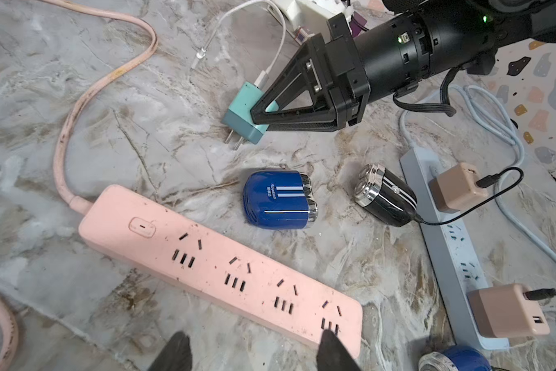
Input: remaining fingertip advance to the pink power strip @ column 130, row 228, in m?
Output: 0.100
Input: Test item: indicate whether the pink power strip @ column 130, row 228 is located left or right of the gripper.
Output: left
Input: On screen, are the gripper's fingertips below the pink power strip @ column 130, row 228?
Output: yes
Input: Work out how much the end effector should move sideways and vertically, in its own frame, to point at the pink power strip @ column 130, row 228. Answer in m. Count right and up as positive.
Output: -0.089, -0.024
